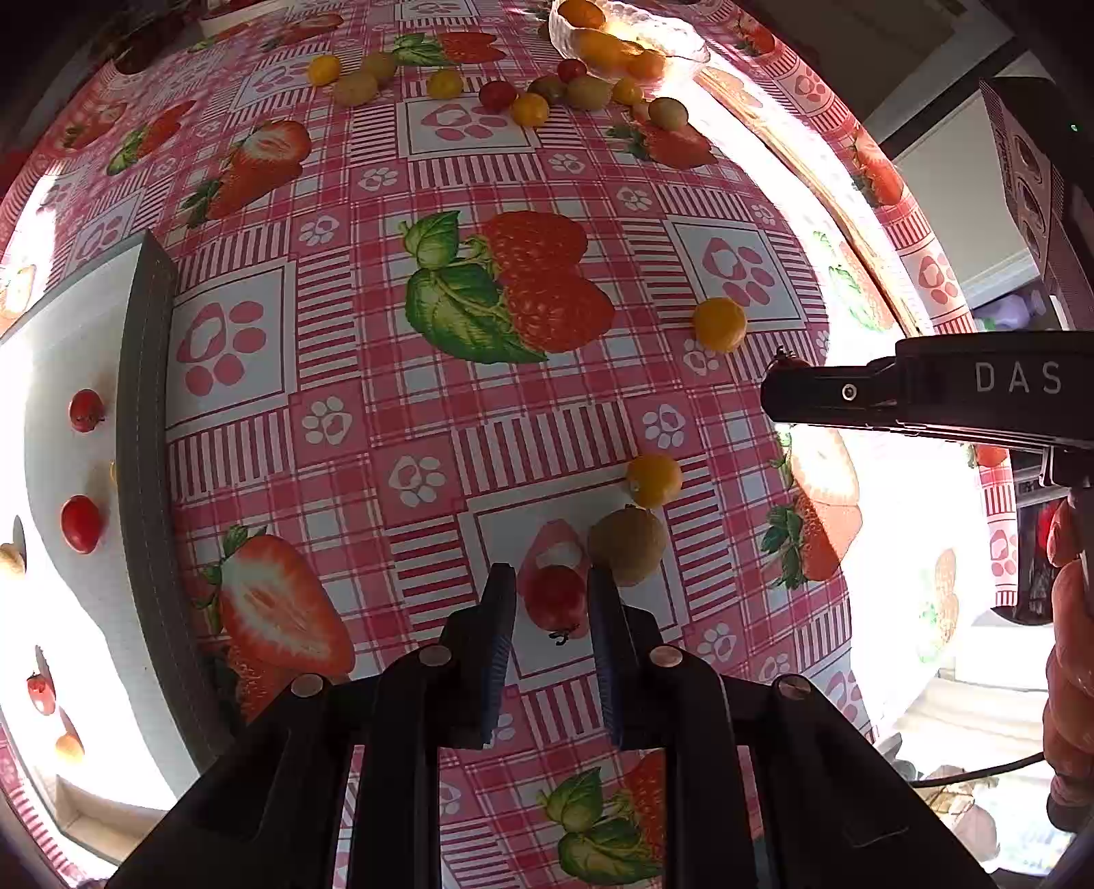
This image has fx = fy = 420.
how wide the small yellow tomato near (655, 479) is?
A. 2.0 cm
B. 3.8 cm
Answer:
A.
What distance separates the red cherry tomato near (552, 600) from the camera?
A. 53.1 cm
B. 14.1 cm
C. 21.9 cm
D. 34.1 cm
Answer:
B.
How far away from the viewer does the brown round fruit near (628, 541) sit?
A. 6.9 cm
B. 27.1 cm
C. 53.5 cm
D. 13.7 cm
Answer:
D.
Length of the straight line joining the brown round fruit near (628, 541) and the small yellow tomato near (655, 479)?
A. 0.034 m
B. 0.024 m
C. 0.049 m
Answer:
B.
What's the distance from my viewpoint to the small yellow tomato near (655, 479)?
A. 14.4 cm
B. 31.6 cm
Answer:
A.
